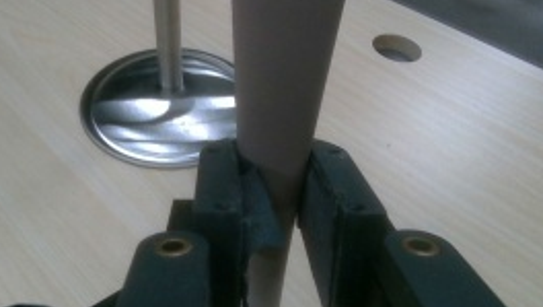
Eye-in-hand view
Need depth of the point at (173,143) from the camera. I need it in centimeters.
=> Depth: 33.1 cm.
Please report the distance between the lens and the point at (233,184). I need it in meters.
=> Approximately 0.083 m.
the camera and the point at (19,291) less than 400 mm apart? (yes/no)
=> Yes.
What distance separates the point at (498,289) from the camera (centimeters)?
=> The camera is 29.3 cm from the point at (498,289).
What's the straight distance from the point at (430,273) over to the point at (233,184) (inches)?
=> Somewhere around 1.4 in.
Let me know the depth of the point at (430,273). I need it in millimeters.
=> 67 mm, roughly.
